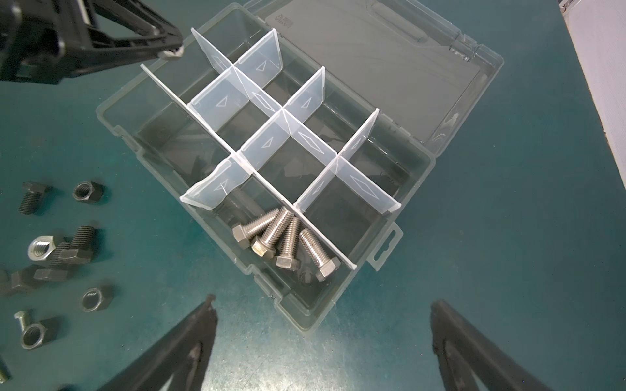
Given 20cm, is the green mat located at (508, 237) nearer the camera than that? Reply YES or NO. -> NO
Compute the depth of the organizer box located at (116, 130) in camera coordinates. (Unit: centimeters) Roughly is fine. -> The depth is 22cm.
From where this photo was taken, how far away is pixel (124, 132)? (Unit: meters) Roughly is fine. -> About 0.22m.
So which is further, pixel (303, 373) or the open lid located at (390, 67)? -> The open lid located at (390, 67) sits farther back.
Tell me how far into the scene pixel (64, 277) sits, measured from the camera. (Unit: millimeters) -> That's 222mm.
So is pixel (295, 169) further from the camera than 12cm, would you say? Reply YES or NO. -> YES
